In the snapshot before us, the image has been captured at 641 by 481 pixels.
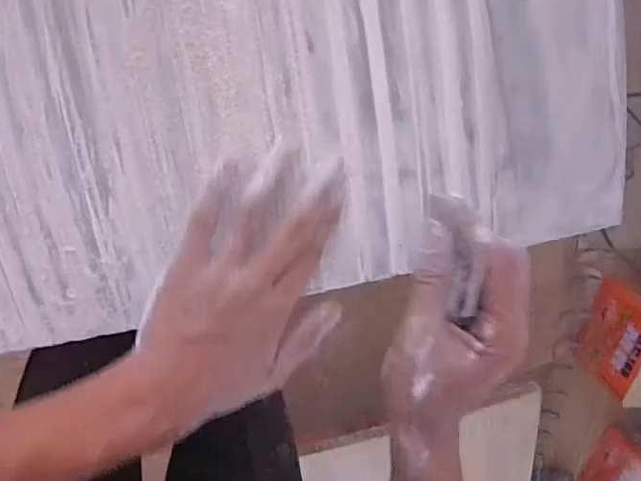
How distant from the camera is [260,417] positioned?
59.6 centimetres

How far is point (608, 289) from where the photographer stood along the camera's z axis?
138.4 centimetres

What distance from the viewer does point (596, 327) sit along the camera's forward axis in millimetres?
1400

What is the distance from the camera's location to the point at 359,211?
0.376 m

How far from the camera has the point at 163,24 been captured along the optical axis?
30.7 cm

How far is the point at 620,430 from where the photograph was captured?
154.0cm

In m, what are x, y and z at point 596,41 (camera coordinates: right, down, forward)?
(0.196, -0.138, 0.363)

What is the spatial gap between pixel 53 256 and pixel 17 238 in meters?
0.027

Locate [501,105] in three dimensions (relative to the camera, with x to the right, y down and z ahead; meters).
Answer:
(0.120, -0.089, 0.368)

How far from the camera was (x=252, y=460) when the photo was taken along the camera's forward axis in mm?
561

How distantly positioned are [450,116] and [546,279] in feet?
3.585

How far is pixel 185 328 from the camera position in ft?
1.053

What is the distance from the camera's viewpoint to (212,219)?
0.323m

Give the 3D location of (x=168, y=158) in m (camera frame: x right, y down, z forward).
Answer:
(-0.090, -0.049, 0.339)
